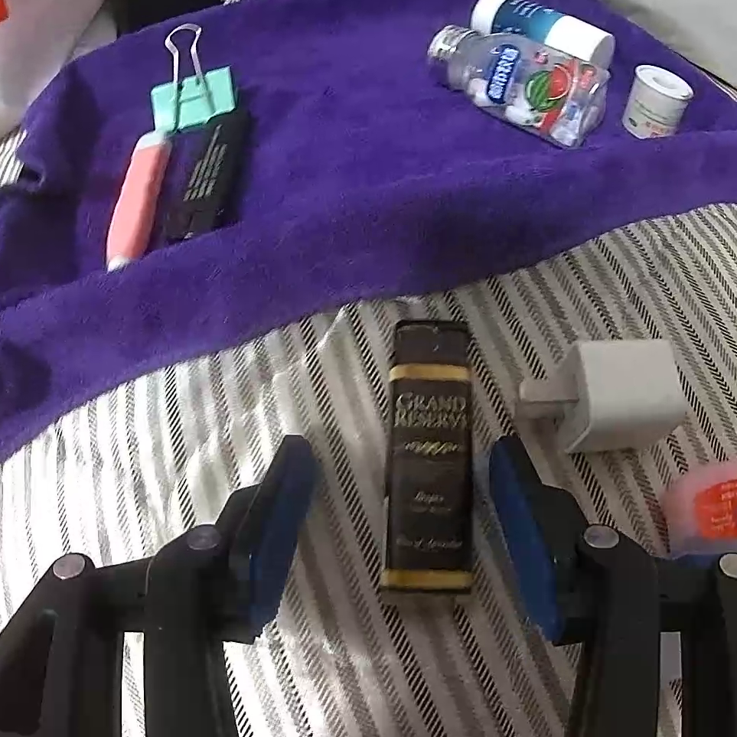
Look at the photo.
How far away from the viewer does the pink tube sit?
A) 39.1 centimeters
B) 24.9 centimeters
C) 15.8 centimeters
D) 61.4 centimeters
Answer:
C) 15.8 centimeters
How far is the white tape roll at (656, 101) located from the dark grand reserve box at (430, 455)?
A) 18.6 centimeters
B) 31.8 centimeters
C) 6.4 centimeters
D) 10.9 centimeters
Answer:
A) 18.6 centimeters
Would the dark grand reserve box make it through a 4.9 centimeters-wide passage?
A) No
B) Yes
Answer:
B) Yes
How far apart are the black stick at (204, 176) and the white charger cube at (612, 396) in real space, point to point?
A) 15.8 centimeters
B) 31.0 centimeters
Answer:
A) 15.8 centimeters
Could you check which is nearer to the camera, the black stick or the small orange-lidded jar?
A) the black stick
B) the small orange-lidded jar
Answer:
B) the small orange-lidded jar
